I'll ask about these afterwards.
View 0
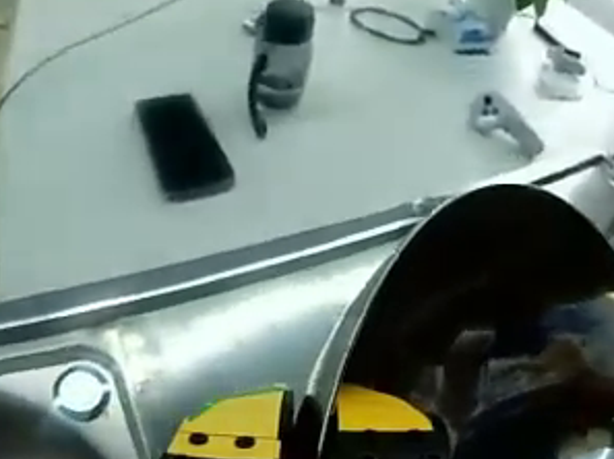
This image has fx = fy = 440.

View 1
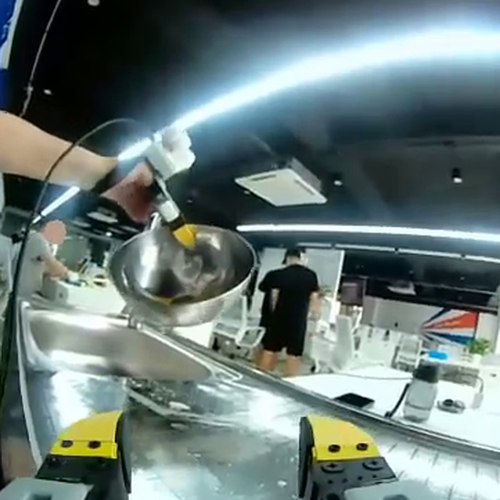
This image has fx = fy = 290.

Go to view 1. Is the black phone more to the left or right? Right.
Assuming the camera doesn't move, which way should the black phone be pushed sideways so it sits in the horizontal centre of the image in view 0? Right.
